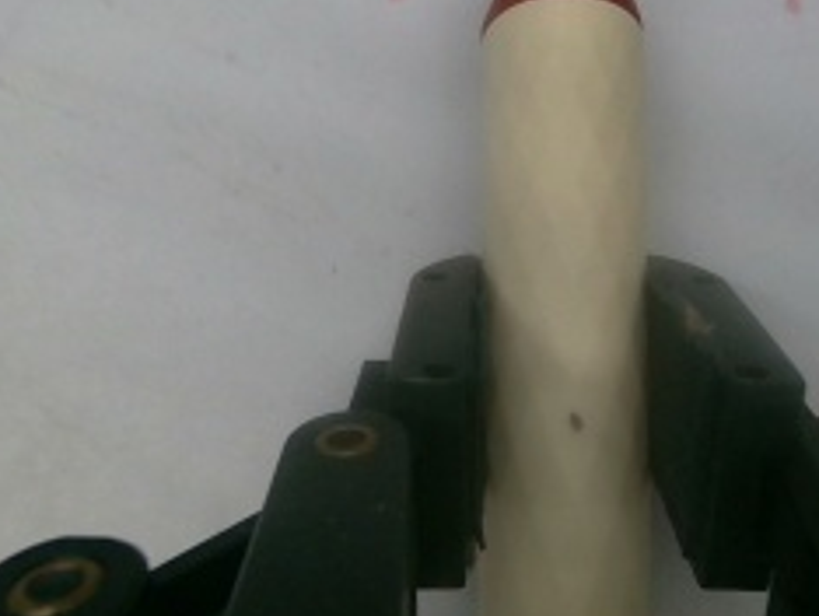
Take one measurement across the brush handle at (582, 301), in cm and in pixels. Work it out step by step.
Real size ≈ 1.8 cm
Edge pixels: (491, 301), (638, 301)
Size in the image = 638 - 491 = 147 px
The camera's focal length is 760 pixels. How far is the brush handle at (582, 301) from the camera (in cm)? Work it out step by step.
Depth = focal length * real size / size in the image = 760 * 1.8 / 147 = 9.3 cm
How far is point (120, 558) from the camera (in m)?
0.062
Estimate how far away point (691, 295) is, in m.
0.088
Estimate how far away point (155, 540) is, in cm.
11.0
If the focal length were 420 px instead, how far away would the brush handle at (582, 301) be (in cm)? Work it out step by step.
Depth = focal length * real size / size in the image = 420 * 1.8 / 147 = 5.1 cm
